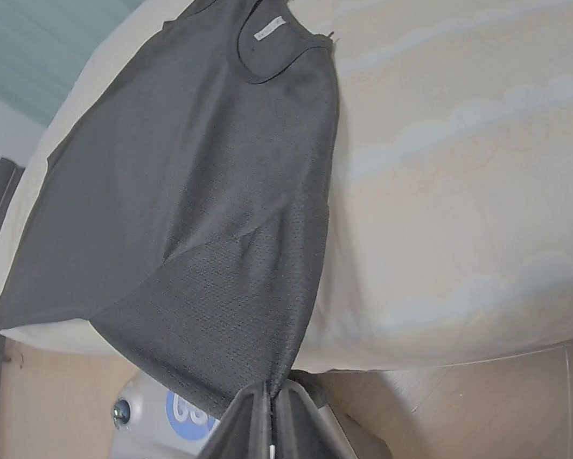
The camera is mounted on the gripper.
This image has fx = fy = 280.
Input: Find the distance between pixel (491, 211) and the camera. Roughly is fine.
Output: 10cm
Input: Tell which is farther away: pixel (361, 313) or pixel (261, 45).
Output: Pixel (261, 45)
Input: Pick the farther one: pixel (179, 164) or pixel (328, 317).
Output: Pixel (179, 164)
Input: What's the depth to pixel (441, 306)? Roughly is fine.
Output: 11cm
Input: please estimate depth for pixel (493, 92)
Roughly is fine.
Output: 11cm
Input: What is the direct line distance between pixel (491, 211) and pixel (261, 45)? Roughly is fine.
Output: 21cm
